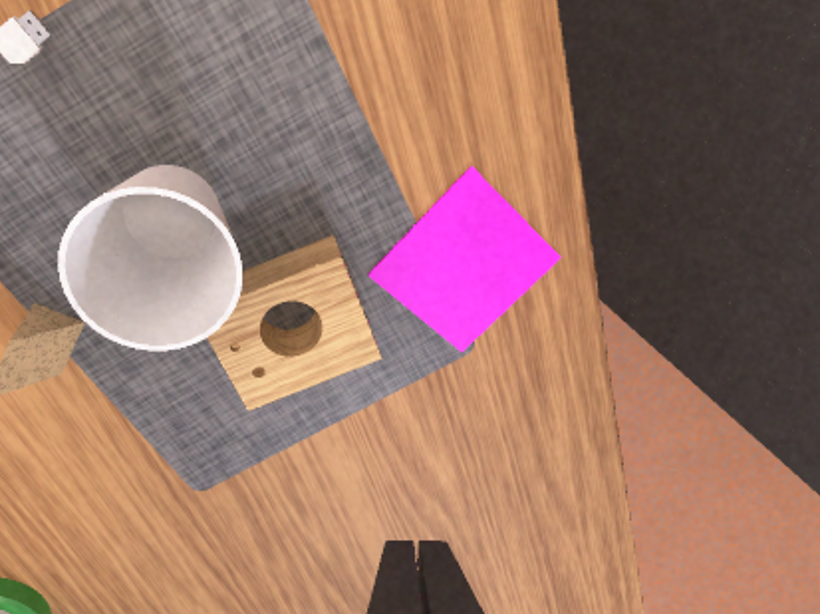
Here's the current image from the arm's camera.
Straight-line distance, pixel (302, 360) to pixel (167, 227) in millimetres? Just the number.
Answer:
118
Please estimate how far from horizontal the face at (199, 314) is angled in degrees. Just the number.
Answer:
82
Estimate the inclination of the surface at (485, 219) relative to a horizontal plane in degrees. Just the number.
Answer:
0
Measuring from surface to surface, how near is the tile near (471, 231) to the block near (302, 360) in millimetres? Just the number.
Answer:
12
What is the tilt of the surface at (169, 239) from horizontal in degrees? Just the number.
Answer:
0
